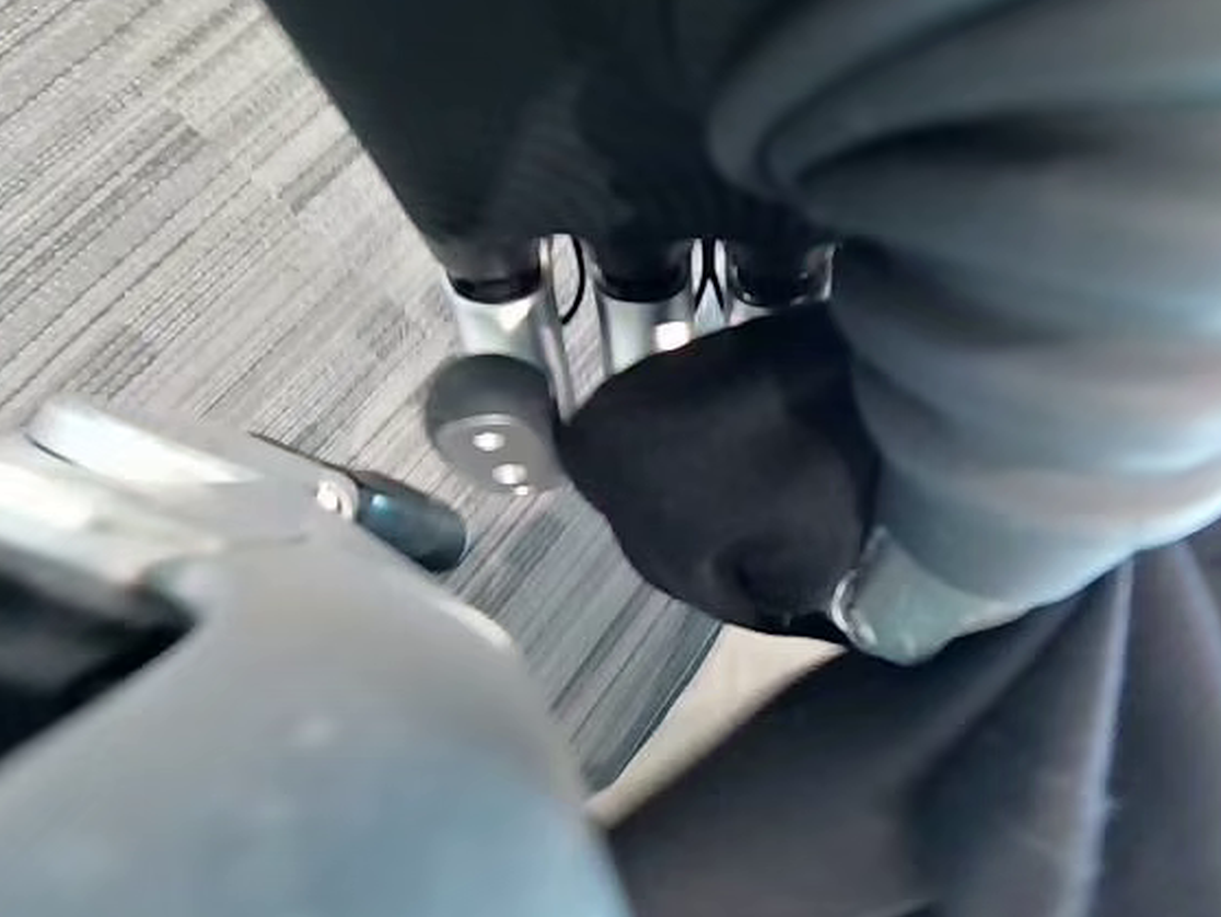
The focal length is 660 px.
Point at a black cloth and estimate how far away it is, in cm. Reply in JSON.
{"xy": [729, 482], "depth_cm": 10.5}
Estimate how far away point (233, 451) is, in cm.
13.1
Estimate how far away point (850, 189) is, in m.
0.061
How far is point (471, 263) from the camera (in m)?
0.104
